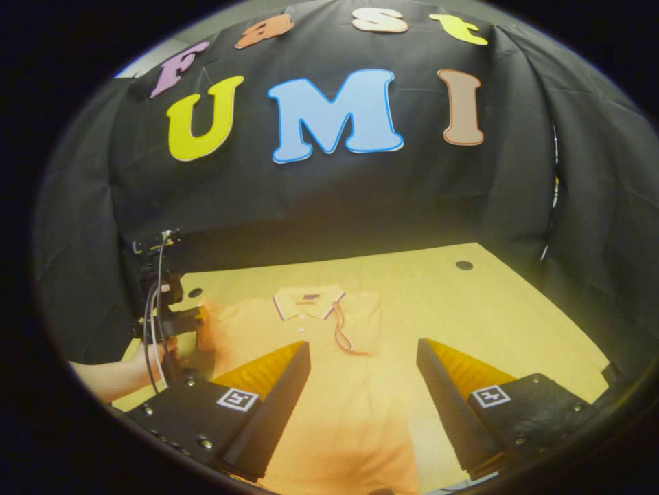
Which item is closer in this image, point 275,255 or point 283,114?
point 283,114

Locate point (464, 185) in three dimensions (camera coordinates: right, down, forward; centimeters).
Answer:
(41.1, -22.4, 56.6)

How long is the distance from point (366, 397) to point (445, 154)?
2.232 ft

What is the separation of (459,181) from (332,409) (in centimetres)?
71.5

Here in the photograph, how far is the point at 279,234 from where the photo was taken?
0.645 m

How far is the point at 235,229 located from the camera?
24.87 inches

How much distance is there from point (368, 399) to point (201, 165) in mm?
753

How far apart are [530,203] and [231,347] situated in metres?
0.981

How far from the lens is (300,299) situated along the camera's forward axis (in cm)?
52.0

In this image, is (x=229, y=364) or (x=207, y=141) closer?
(x=229, y=364)

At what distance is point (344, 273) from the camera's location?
24.14 inches

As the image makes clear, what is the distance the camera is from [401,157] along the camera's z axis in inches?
20.79

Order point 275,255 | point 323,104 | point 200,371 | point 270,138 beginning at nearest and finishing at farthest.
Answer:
1. point 200,371
2. point 323,104
3. point 270,138
4. point 275,255

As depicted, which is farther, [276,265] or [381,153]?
[276,265]

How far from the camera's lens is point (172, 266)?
0.692 m

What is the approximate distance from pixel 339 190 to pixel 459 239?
456 mm

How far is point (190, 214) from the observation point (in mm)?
607

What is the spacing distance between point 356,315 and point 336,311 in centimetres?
4.9

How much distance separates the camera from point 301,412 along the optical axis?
0.786 ft

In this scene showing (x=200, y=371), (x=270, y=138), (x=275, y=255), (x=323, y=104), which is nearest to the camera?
(x=200, y=371)

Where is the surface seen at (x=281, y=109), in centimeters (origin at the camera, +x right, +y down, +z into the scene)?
(-14.6, -41.5, 47.2)

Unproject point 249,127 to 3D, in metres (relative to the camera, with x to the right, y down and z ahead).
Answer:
(-0.235, -0.372, 0.497)

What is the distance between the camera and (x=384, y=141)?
0.501 metres
